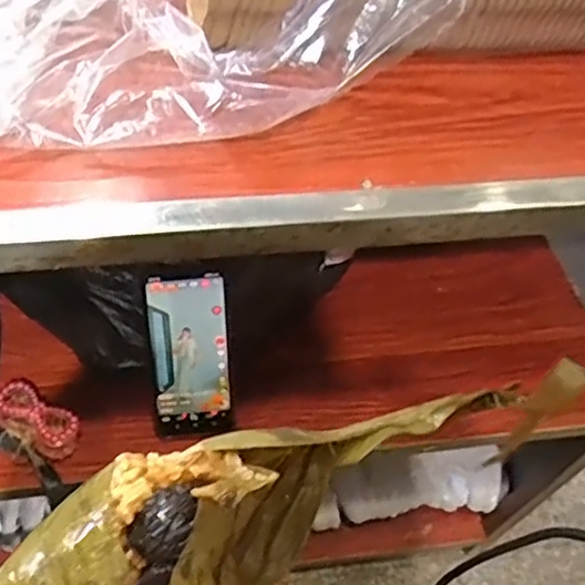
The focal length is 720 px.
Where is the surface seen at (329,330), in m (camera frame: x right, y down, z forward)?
(0.037, 0.043, 0.784)

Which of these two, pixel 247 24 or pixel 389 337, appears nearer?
pixel 247 24

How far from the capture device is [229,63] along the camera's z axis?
1.529 ft

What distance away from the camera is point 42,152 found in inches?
16.94

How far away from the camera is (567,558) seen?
1171 millimetres

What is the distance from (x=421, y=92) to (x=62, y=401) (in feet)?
1.397

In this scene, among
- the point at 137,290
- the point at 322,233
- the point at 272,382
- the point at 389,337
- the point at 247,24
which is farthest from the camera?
the point at 389,337

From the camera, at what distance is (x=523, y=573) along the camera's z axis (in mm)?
1140

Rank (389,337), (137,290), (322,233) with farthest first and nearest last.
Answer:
(389,337) → (137,290) → (322,233)

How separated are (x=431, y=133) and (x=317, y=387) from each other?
0.323 metres

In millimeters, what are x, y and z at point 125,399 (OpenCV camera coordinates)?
(-164, 105, 682)

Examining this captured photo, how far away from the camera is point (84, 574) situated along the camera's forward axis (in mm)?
187

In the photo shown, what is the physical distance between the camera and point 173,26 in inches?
19.29

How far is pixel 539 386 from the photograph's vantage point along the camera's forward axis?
794 mm

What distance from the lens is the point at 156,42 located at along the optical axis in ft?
1.631

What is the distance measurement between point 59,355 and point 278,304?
23.4cm

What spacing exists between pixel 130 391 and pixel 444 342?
0.354 meters

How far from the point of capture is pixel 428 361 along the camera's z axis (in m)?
0.802

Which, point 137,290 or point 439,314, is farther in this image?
point 439,314

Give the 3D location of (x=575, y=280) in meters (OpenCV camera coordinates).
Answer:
(0.313, -0.010, 0.867)

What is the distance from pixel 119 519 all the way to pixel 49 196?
0.282 meters

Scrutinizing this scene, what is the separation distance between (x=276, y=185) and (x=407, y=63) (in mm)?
171
